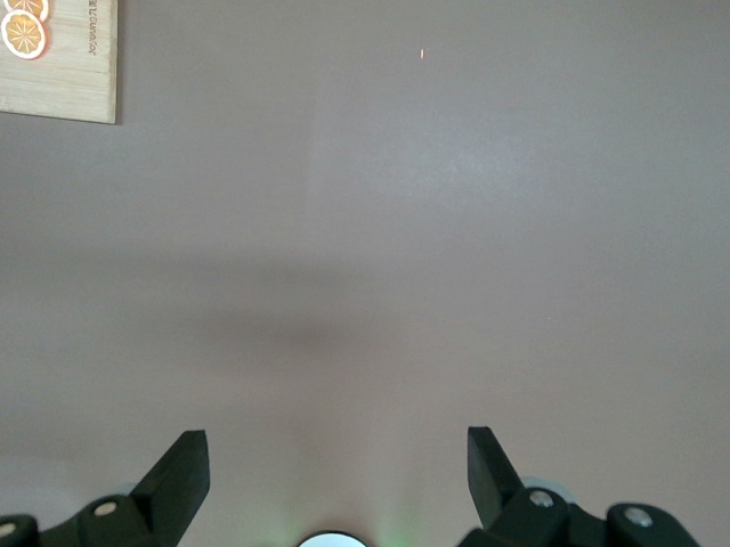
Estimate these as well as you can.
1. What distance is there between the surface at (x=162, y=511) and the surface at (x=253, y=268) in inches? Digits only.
21.4
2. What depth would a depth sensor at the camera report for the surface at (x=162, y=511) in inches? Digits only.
4.6
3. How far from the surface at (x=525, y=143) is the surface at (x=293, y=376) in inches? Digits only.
18.7
